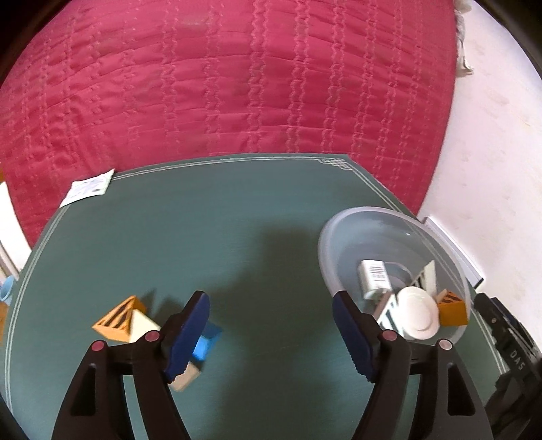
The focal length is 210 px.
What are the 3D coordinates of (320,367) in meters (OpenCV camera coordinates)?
(0.042, 0.115, 0.156)

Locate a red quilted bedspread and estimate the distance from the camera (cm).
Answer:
[237, 85], 37.3 cm

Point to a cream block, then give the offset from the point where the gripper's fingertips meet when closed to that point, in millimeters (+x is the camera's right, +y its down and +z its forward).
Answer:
(144, 325), offset (-102, 35, 3)

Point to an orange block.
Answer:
(452, 308)

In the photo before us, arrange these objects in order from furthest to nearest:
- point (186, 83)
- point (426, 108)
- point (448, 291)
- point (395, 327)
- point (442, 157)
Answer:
point (442, 157) → point (426, 108) → point (186, 83) → point (448, 291) → point (395, 327)

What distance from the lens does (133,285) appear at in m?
0.199

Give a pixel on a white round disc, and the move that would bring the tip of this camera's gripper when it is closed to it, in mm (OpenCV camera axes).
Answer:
[418,316], offset (155, 49, 39)

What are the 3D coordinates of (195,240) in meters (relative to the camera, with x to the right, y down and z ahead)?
(-0.100, 0.003, 0.261)

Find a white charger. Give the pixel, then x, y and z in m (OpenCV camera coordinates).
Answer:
(373, 278), at (0.109, 0.044, 0.205)

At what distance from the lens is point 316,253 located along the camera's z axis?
0.857 ft

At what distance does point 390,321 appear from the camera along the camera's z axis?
0.155 meters

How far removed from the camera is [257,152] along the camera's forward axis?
19.39 inches

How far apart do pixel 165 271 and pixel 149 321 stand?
0.307 feet

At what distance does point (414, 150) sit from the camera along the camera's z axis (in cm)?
57.9

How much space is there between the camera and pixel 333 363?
15.9 cm

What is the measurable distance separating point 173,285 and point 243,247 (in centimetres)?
9.8

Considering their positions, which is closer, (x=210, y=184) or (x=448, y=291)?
(x=448, y=291)

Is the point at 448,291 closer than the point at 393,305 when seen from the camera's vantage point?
No

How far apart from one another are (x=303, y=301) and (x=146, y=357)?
0.172 meters

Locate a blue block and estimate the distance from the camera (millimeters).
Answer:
[208,340], 151 millimeters

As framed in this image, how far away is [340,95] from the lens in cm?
43.0

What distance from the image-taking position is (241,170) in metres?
0.417

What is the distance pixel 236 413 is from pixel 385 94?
0.734 metres
